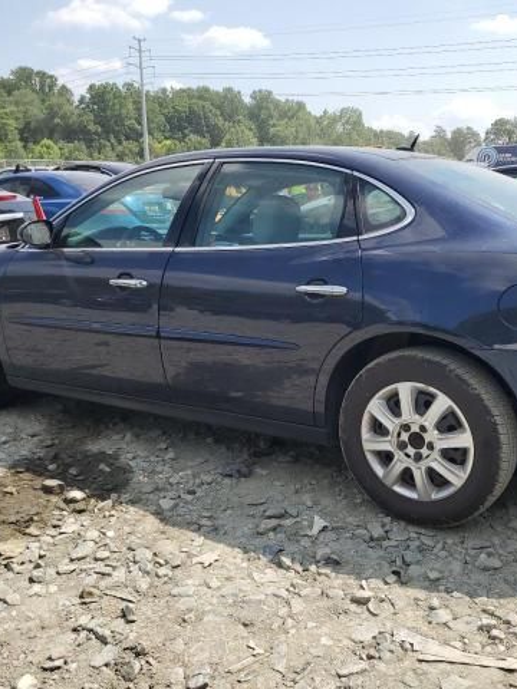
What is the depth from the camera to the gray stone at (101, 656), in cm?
228.1
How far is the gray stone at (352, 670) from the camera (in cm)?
221.7
